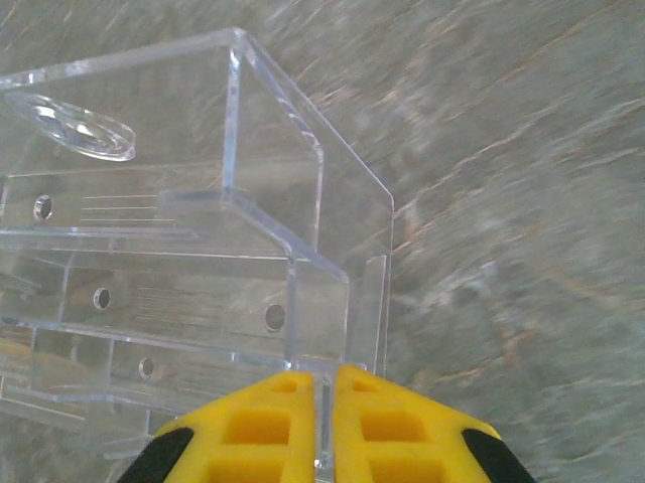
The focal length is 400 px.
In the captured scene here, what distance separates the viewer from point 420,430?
69 millimetres

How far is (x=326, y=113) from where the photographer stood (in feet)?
0.51

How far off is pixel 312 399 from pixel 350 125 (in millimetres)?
108

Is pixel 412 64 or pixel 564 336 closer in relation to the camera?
pixel 564 336

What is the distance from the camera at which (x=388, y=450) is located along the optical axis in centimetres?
5.9

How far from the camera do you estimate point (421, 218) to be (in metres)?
0.14

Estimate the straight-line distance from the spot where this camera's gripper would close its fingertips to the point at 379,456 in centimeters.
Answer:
3.7

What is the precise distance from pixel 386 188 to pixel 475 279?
0.04m

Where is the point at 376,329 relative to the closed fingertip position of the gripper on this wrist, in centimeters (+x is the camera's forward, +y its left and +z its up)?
(4.2, -1.7, 0.4)

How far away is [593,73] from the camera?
0.407ft

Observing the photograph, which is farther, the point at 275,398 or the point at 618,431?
the point at 618,431

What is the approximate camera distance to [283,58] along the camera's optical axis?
0.548ft

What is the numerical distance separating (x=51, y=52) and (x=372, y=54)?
0.20m

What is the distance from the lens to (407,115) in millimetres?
144

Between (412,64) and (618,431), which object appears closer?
(618,431)

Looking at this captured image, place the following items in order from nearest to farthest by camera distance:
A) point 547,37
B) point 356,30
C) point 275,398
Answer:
1. point 275,398
2. point 547,37
3. point 356,30

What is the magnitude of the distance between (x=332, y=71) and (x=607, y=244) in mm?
114

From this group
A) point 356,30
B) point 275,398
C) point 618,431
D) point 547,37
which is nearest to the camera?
point 275,398

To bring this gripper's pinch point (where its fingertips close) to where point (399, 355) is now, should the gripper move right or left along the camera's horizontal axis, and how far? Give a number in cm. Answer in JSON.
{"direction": "right", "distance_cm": 2.4}

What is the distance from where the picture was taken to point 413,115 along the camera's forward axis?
14.3 cm

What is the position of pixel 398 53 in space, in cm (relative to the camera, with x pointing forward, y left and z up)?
(14.9, -2.7, 7.0)

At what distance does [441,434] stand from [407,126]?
10.9cm

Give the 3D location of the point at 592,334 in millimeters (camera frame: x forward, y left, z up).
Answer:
(115, -78, -28)

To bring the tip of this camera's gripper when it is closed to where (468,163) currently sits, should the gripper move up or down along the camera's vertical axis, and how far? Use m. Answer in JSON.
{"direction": "up", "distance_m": 0.061}

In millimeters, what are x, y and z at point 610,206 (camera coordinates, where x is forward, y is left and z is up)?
(117, -85, 9)

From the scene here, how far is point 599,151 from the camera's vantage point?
12.0 centimetres
